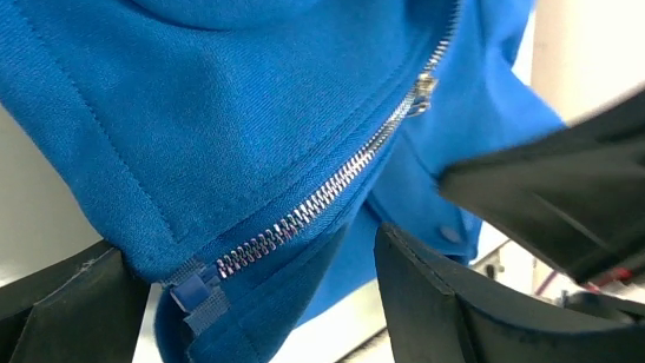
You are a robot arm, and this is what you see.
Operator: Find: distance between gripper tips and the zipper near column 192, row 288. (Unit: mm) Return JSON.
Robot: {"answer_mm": 35}
